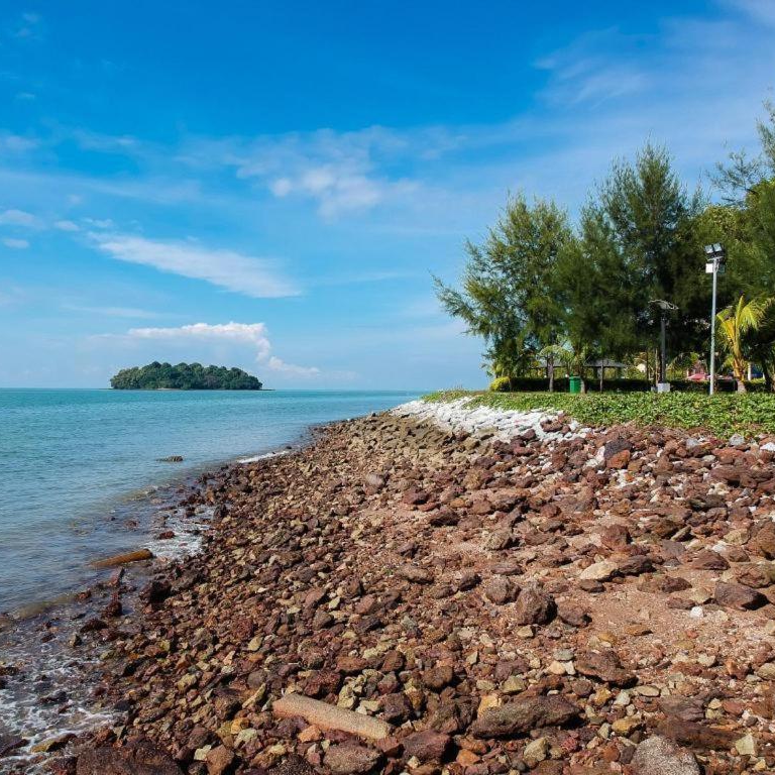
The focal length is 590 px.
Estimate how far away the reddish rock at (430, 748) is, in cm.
450.4
